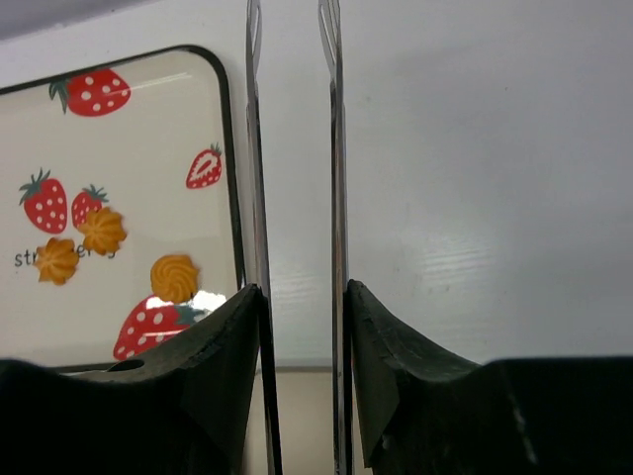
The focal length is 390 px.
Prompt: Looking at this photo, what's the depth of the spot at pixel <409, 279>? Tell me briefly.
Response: From where the picture was taken, the spot at pixel <409, 279> is about 28.7 centimetres away.

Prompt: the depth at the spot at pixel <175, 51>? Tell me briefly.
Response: In this image, the depth of the spot at pixel <175, 51> is roughly 32.8 centimetres.

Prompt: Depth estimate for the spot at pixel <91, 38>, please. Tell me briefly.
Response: The camera sees the spot at pixel <91, 38> at a depth of 36.2 centimetres.

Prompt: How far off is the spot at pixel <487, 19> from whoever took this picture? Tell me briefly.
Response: From the viewpoint of this photo, the spot at pixel <487, 19> is 29.1 centimetres away.

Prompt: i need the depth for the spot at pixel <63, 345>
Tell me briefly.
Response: Measured from the camera, the spot at pixel <63, 345> is 34.1 centimetres away.

